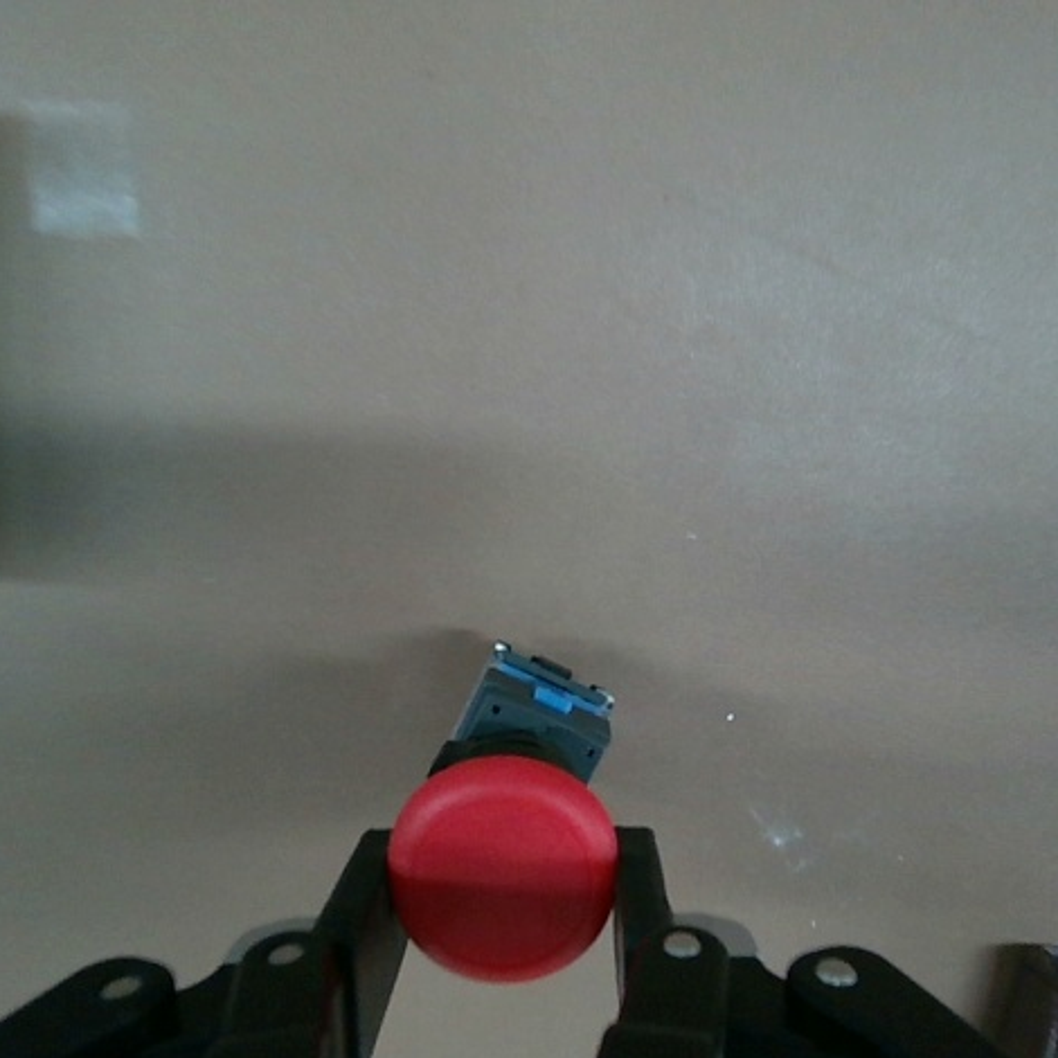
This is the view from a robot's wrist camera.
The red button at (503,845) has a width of 4 centimeters.
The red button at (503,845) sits 14 centimeters from the camera.
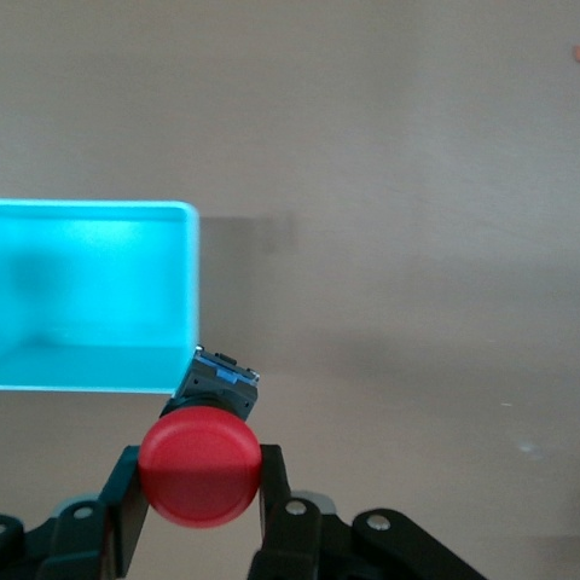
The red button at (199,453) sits 14 centimeters from the camera.
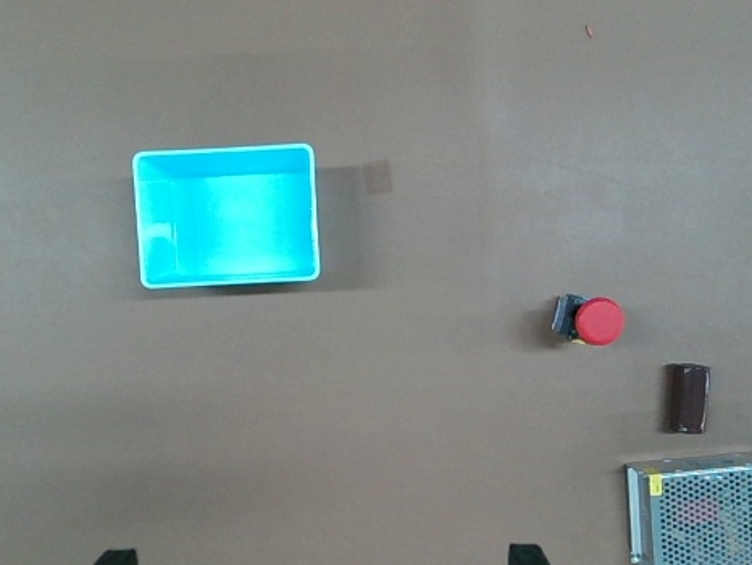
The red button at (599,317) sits 50 centimeters from the camera.
